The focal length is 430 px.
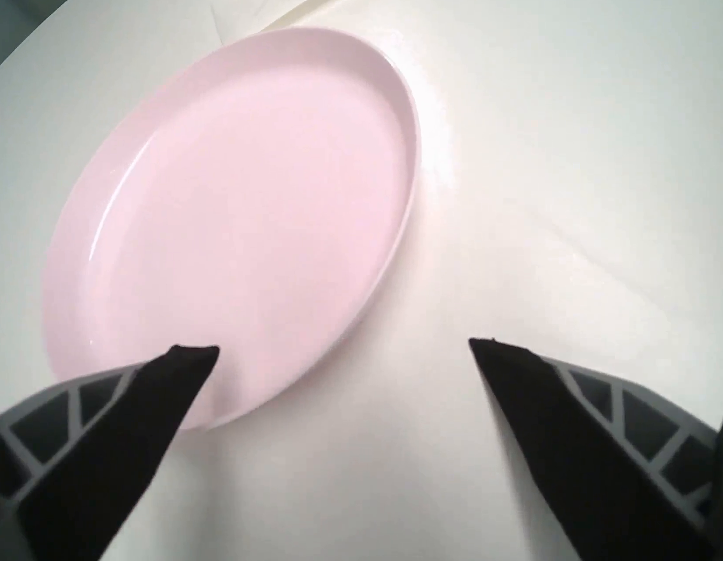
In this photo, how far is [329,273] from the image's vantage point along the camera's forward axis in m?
0.153

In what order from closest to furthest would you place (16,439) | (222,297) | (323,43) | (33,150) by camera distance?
(16,439)
(222,297)
(323,43)
(33,150)

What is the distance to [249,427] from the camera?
0.464 feet

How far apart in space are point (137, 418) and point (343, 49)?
0.169 metres

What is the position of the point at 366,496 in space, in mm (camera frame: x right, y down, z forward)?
(2, 61, 120)

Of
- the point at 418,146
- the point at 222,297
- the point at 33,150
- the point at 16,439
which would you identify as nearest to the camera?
the point at 16,439

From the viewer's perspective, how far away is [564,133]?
13.9 cm

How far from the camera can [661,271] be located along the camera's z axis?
11.3 centimetres

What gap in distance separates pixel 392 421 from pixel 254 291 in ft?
0.234

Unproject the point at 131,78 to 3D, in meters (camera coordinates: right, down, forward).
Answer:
(-0.167, -0.145, 0.279)

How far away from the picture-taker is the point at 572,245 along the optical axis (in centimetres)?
12.5

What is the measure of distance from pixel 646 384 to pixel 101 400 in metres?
0.126

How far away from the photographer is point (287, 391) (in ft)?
0.463

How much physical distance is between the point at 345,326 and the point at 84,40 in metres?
0.431

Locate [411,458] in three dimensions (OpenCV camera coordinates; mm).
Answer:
(14, 50, 120)

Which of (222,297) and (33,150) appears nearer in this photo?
(222,297)

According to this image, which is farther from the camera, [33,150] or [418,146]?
[33,150]

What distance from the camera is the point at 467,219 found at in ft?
0.461

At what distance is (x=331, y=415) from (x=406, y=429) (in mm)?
24

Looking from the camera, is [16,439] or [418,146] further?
[418,146]

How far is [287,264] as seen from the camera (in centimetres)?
16.1

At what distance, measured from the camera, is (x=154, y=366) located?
9.5 cm

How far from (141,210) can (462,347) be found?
173 mm
